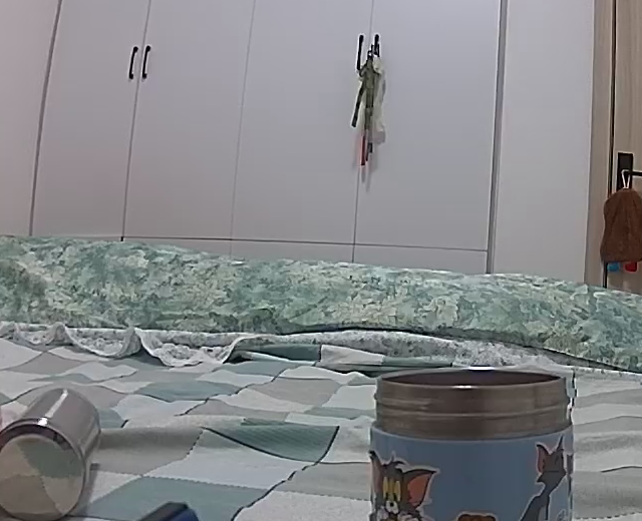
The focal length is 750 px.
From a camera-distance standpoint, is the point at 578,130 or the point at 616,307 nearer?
the point at 616,307

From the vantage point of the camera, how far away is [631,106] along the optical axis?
214.7 cm

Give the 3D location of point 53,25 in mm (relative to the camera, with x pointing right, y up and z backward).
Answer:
(-1068, 924, -2703)

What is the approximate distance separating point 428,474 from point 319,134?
7.205 ft

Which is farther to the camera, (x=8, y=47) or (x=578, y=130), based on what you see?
(x=8, y=47)

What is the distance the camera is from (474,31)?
89.80 inches

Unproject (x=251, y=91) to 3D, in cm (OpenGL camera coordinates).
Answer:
(-24.4, 56.6, -246.6)

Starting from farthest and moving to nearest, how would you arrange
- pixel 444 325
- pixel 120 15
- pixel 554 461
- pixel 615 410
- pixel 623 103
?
pixel 120 15 → pixel 623 103 → pixel 444 325 → pixel 615 410 → pixel 554 461

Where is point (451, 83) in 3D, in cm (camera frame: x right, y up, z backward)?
(39.9, 56.3, -229.2)

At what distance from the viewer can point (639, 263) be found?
2086 millimetres

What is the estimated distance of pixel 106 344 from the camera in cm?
115.3

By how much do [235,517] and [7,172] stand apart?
7.985 feet

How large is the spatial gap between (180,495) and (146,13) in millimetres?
2438

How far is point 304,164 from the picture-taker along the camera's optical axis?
240.4cm

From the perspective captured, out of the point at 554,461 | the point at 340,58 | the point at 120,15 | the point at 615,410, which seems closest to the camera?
the point at 554,461

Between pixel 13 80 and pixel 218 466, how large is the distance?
238.9 centimetres

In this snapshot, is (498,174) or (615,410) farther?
(498,174)

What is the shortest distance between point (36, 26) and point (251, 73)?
906 mm

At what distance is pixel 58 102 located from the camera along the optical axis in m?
2.680

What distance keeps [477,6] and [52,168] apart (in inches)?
63.57

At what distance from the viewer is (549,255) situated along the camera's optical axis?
219.3 centimetres

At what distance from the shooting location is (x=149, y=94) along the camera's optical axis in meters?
2.570

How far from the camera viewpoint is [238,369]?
1015 mm
